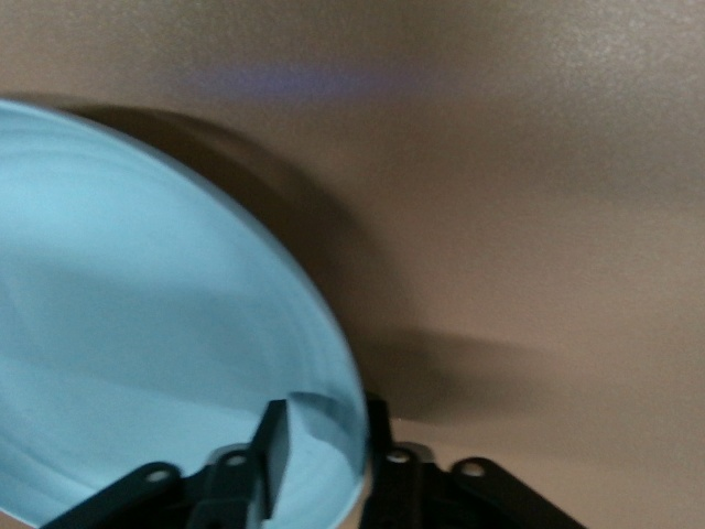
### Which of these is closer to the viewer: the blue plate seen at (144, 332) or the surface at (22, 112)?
the surface at (22, 112)

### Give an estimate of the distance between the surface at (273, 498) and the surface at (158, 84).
12.3 cm

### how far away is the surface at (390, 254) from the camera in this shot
12.3 cm

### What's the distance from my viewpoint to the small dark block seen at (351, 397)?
not in frame

